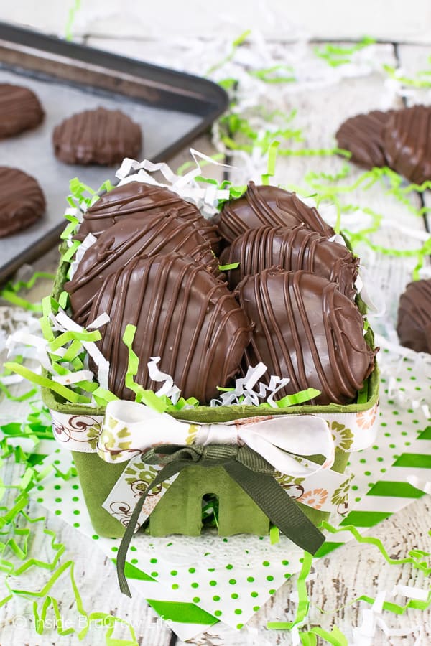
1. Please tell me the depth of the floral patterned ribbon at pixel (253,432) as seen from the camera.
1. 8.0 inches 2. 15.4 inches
2. 15.4 inches
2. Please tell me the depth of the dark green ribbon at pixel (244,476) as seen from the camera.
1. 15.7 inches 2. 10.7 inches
1. 15.7 inches
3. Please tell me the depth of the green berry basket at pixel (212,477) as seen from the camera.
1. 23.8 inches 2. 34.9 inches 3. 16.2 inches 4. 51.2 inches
3. 16.2 inches
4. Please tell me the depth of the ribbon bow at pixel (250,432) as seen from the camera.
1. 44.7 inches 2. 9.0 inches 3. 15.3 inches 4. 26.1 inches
3. 15.3 inches
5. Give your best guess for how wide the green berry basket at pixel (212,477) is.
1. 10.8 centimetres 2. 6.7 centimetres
1. 10.8 centimetres
